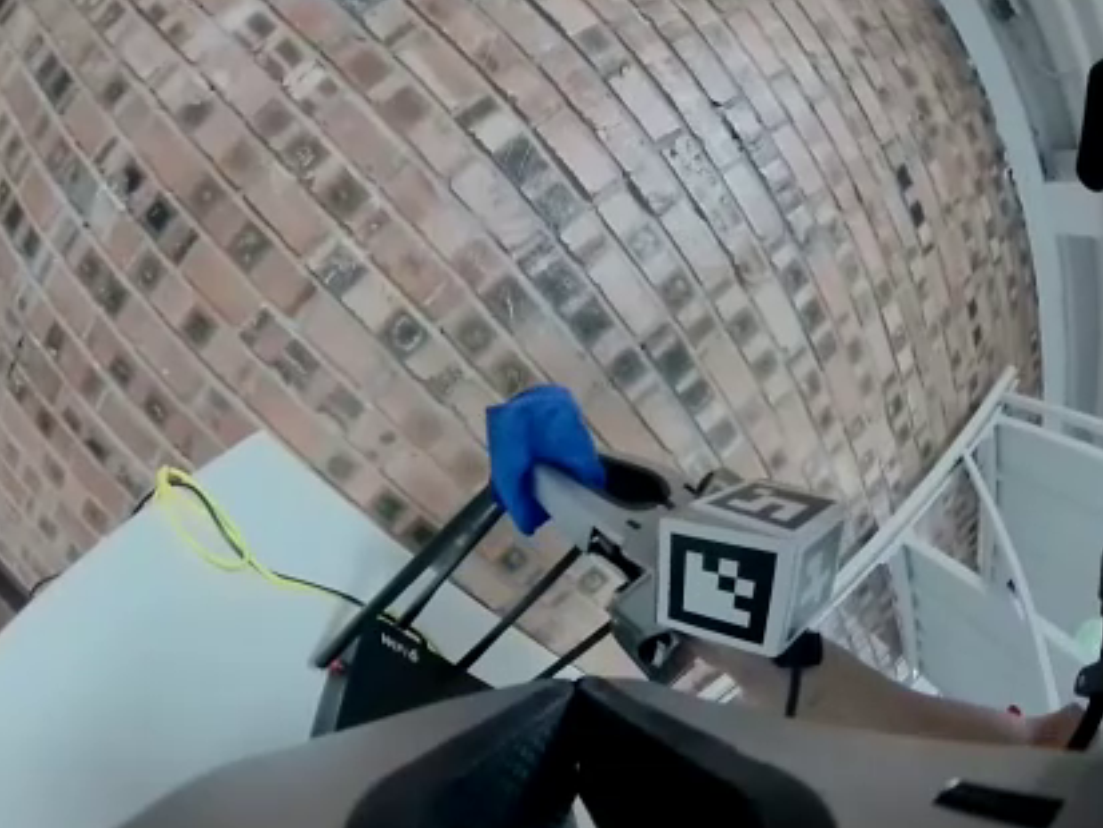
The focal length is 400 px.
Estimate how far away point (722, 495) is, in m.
0.215
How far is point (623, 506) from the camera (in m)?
0.253
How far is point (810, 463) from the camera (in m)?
0.681
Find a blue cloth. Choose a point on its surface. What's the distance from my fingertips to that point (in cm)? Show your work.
Where the fingertips would meet: at (600, 654), depth ≈ 11.0 cm
Blue cloth: at (538, 428), depth ≈ 28.4 cm
Ahead = object depth - fingertip depth = 28.4 - 11.0 = 17.4 cm
Right of the fingertips ≈ -3.3 cm
Down from the fingertips ≈ -8.2 cm
Distance = sqrt(ahead^2 + right^2 + down^2) = sqrt(17.4^2 + (-3.3)^2 + (-8.2)^2) = 19.5 cm
